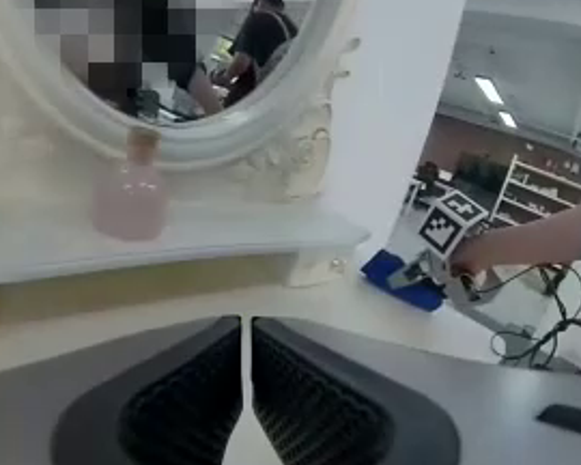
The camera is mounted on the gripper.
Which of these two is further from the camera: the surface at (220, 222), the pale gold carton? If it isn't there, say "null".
null

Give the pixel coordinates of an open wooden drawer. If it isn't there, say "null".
null

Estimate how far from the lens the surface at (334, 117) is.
0.563 metres

